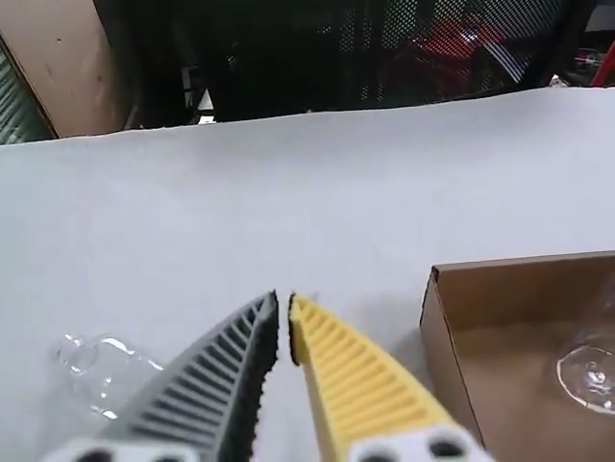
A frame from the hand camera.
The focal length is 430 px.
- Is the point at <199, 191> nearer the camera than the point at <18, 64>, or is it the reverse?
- the point at <199, 191>
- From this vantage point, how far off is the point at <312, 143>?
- about 41.2 cm
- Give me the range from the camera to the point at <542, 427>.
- about 20.8 cm
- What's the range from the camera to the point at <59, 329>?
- about 27.0 cm
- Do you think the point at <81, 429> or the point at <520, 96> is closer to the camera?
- the point at <81, 429>
